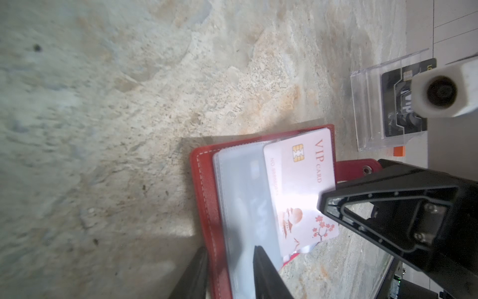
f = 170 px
Straight-line distance from the fingertips of the gripper to the pale pink card at [302, 176]: greater than 6 cm? yes
Is the claw right of the card holder at [204, 186]? yes
Gripper should avoid the card holder at [204, 186]. Up or down in the image? down
If the gripper were moved 3 cm forward, would its fingertips pass beyond the card holder at [204, 186]? yes
